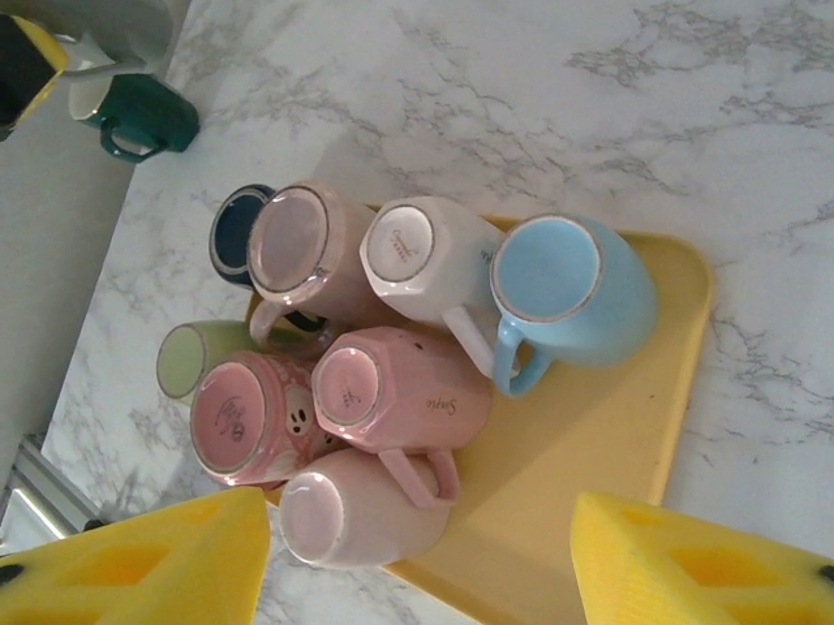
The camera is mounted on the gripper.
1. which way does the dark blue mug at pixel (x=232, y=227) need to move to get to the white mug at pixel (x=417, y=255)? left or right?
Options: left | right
right
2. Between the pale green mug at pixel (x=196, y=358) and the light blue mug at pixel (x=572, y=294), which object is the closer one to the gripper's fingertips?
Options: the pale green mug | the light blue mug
the light blue mug
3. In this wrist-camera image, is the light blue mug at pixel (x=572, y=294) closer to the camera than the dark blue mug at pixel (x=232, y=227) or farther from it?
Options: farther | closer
closer
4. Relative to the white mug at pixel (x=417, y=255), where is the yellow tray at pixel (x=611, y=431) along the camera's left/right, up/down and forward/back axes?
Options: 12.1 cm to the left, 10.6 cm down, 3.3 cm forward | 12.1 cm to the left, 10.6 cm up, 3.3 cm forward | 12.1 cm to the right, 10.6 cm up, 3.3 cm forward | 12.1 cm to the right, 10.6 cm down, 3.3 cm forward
12.1 cm to the right, 10.6 cm down, 3.3 cm forward
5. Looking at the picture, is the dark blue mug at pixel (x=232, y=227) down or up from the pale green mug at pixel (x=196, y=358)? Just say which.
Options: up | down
up
